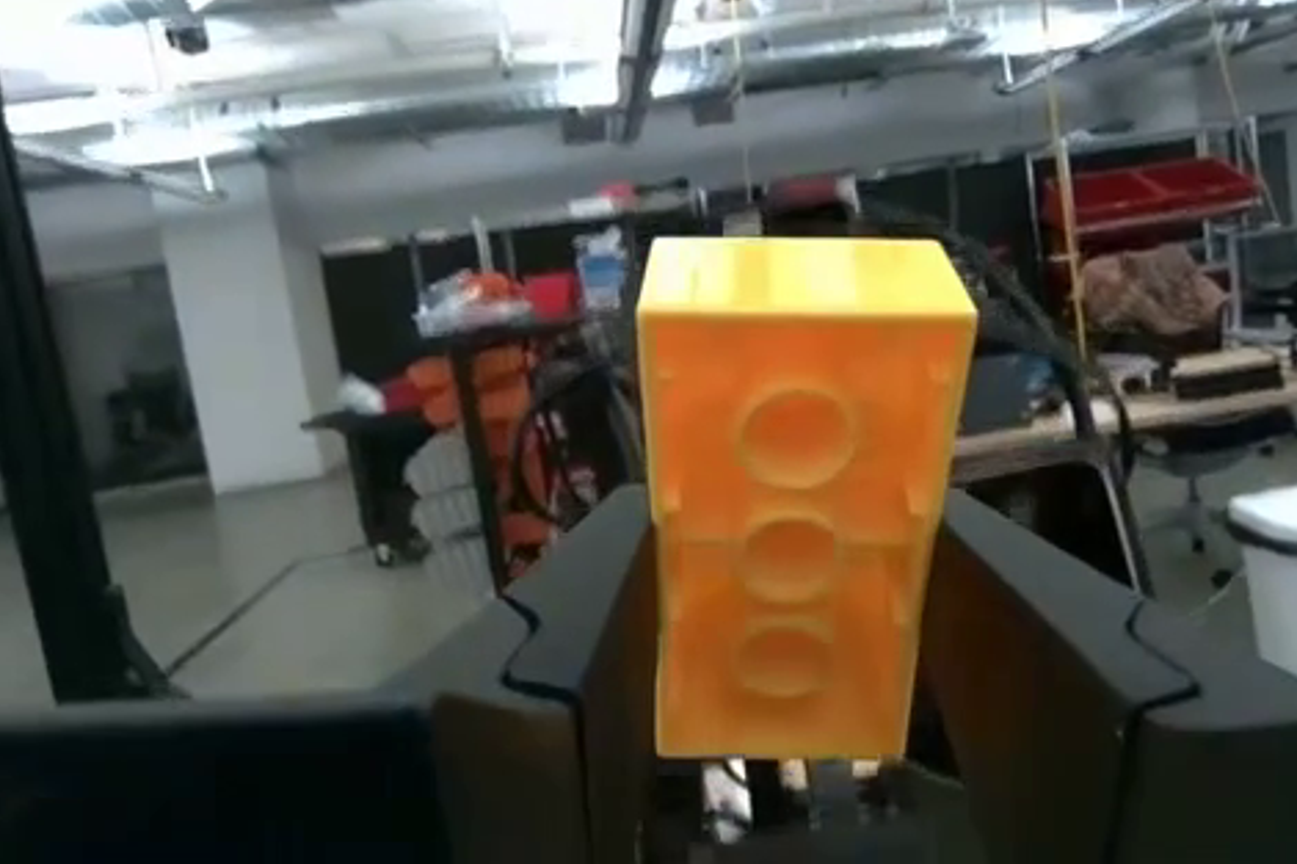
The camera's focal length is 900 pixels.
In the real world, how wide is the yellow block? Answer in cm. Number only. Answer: 3.0
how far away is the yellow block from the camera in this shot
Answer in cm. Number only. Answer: 8.6
